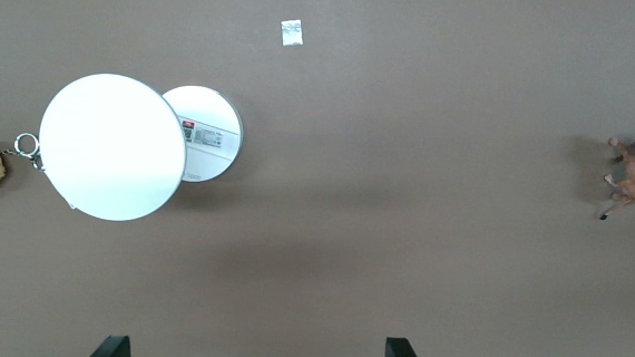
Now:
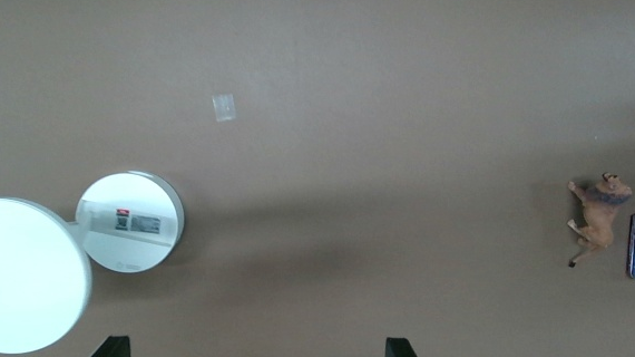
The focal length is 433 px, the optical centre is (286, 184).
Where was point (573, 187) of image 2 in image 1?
[615, 143]
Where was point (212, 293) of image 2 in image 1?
[261, 212]
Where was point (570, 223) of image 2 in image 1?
[608, 177]
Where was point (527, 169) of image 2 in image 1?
[573, 121]
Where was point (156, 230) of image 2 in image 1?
[218, 144]
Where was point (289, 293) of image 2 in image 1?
[333, 219]
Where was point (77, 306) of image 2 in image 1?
[173, 184]
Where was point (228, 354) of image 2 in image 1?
[271, 270]
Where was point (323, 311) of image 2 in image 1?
[364, 239]
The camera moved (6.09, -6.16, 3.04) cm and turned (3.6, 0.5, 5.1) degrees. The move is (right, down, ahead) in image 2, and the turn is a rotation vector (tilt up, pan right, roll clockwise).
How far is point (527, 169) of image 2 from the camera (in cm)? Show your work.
In image 1: (573, 121)
Lens distortion: small
Corrected for the turn = (573, 121) rotated by (-3.6, -0.5, -5.1) degrees = (560, 124)
Parallax in y = 124 - 169 = -45 px
Pixels from centre = 124 - 184 = -60 px
Depth = (focal length * move down - pixels from centre * move ahead) / parallax = (433 * (-6.16) - (-60) * 3.04) / (-45) = (-2667.28 - (-182.4)) / (-45) = -2484.88 / (-45) = 55.2 cm
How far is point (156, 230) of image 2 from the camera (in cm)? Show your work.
In image 1: (218, 144)
Lens distortion: small
Corrected for the turn = (218, 144) rotated by (-3.6, -0.5, -5.1) degrees = (212, 178)
Parallax in x = 212 - 156 = 56 px
Pixels from centre = 212 - 286 = -74 px
Depth = (focal length * move right - pixels from centre * move ahead) / parallax = (433 * 6.09 - (-74) * 3.04) / 56 = (2636.97 - (-224.96)) / 56 = 2861.93 / 56 = 51.1 cm
